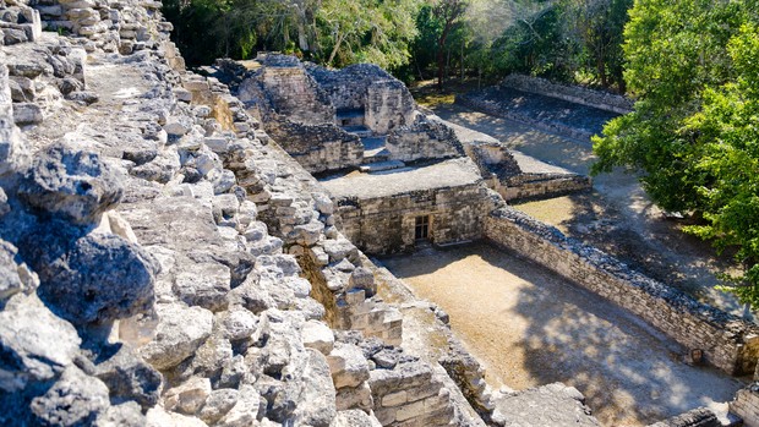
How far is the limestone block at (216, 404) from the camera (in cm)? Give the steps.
Endpoints: (234, 389), (206, 423)
Real span ≈ 19.6 cm
Span in pixels = sqrt((234 - 206)^2 + (423 - 389)^2) = 44 px
Focal length ≈ 610 px
Distance = focal length * real span / span in pixels = 610 * 19.6 / 44 = 271.7 cm
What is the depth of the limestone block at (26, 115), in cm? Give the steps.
Endpoints: (13, 115), (43, 115)
Real span ≈ 20.6 cm
Span in pixels = 43 - 13 = 30 px
Distance = focal length * real span / span in pixels = 610 * 20.6 / 30 = 418.9 cm
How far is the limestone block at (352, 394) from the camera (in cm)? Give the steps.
Endpoints: (335, 396), (372, 396)
Real span ≈ 26.4 cm
Span in pixels = 372 - 335 = 37 px
Distance = focal length * real span / span in pixels = 610 * 26.4 / 37 = 435.2 cm
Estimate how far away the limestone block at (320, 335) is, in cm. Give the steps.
Endpoints: (301, 328), (334, 343)
Real span ≈ 24.2 cm
Span in pixels = sqrt((334 - 301)^2 + (343 - 328)^2) = 36 px
Distance = focal length * real span / span in pixels = 610 * 24.2 / 36 = 410.1 cm
